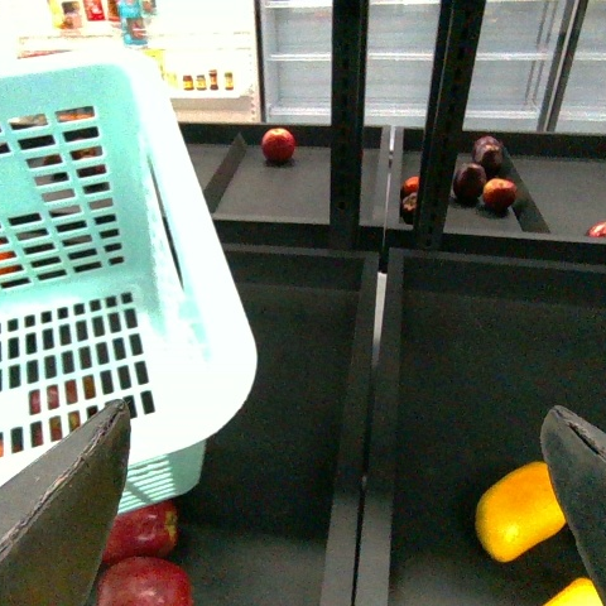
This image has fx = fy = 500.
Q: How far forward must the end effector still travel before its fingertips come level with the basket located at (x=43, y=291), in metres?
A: 0.310 metres
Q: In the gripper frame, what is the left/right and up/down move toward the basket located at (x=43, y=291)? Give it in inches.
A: left 9.0 inches / down 5.3 inches
